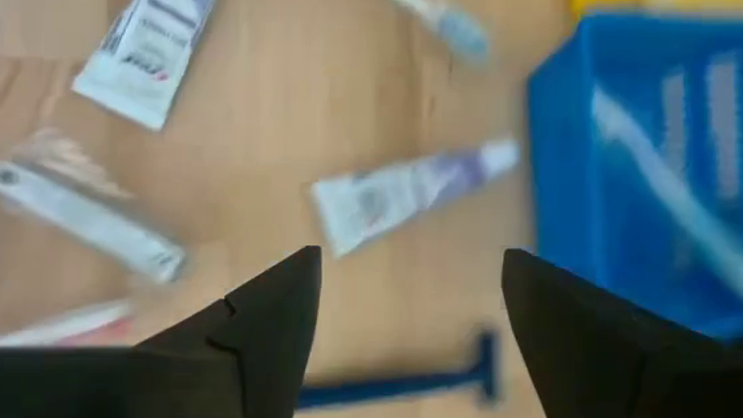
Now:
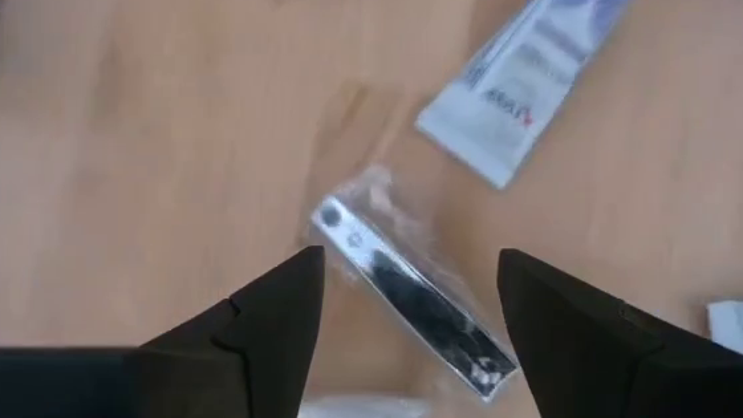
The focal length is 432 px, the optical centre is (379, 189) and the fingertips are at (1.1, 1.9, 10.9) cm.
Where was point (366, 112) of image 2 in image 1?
[23, 82]
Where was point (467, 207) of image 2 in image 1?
[134, 149]
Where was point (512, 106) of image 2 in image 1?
[149, 67]
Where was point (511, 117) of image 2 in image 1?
[150, 75]
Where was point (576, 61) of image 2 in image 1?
[189, 28]
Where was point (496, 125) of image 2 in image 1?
[140, 82]
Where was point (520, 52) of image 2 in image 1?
[143, 24]
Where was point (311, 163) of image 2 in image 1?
out of view
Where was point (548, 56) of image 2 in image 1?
[166, 26]
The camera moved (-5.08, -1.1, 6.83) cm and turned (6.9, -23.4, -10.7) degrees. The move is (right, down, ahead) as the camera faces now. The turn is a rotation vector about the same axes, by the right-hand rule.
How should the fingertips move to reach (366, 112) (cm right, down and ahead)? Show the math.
In image 1: (23, 82)
Lens distortion: small
With the camera's turn undone = (23, 82) rotated by (-6.9, 23.4, 10.7) degrees = (273, 115)
Disparity in x = 273 - 366 = -93 px
Pixels from centre = 273 - 379 = -106 px
Depth = (focal length * move right - pixels from centre * move ahead) / disparity = (432 * (-5.08) - (-106) * 6.83) / (-93) = (-2194.56 - (-723.98)) / (-93) = -1470.58 / (-93) = 15.8 cm
Right of the camera = (x - centre x) * depth / focal length = (366 - 379) * 15.8 / 432 = -0.5 cm
Down from the camera = (y - centre y) * depth / focal length = (112 - 189) * 15.8 / 432 = -2.8 cm
Offset = (right, down, depth) - fingertips = (-0.5, -2.8, 15.8) - (1.1, 1.9, 10.9) = (-1.6, -4.7, 4.9) cm
Between the fingers? no
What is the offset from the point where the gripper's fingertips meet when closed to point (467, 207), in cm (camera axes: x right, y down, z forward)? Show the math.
In image 1: (134, 149)
Lens distortion: small
With the camera's turn undone = (134, 149) rotated by (-6.9, 23.4, 10.7) degrees = (338, 180)
Disparity in x = 338 - 467 = -129 px
Pixels from centre = 338 - 379 = -41 px
Depth = (focal length * move right - pixels from centre * move ahead) / disparity = (432 * (-5.08) - (-41) * 6.83) / (-129) = (-2194.56 - (-280.03)) / (-129) = -1914.53 / (-129) = 14.8 cm
Right of the camera = (x - centre x) * depth / focal length = (467 - 379) * 14.8 / 432 = 3.0 cm
Down from the camera = (y - centre y) * depth / focal length = (207 - 189) * 14.8 / 432 = 0.6 cm
Offset = (right, down, depth) - fingertips = (3.0, 0.6, 14.8) - (1.1, 1.9, 10.9) = (1.9, -1.3, 3.9) cm
Between the fingers? no
